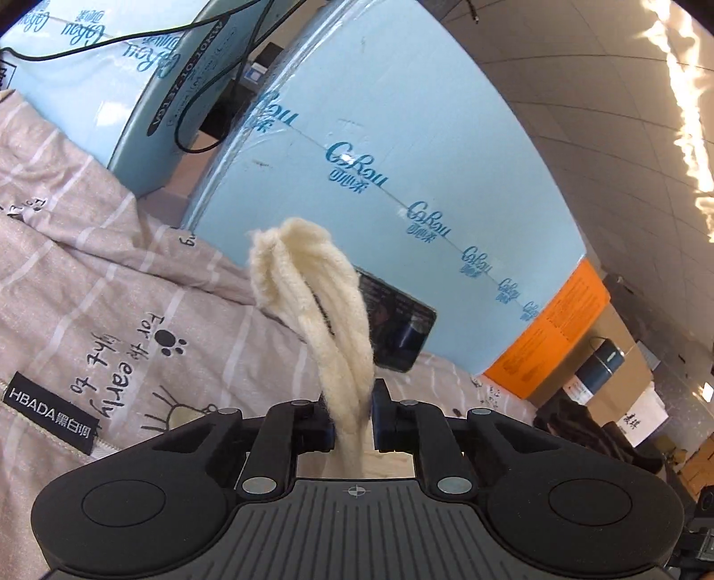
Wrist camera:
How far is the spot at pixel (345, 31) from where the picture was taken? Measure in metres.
about 0.167 m

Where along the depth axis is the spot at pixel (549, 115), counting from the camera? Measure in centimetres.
about 259.5 cm

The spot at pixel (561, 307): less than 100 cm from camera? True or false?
true

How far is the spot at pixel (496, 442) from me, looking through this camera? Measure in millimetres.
about 72 mm

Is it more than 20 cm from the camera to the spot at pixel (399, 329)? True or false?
true

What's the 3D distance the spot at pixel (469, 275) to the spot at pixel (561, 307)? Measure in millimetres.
about 314 mm

